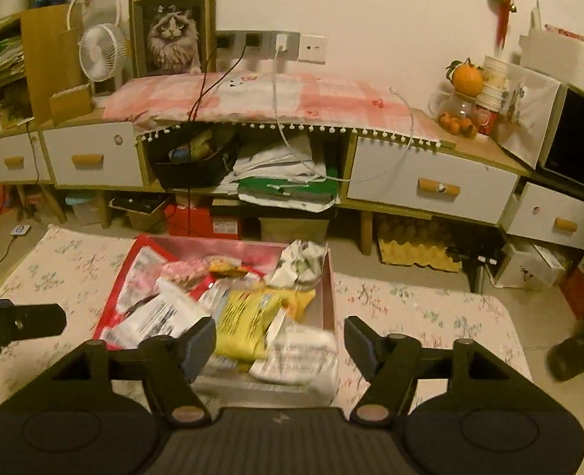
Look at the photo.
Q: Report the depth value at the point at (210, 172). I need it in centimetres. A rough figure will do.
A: 75 centimetres
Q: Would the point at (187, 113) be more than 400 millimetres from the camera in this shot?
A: Yes
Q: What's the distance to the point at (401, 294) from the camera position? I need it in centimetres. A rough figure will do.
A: 40 centimetres
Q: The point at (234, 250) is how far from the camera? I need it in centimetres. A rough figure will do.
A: 40 centimetres
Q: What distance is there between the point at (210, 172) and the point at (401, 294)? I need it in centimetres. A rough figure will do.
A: 55 centimetres
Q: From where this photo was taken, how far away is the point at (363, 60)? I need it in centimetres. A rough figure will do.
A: 80 centimetres
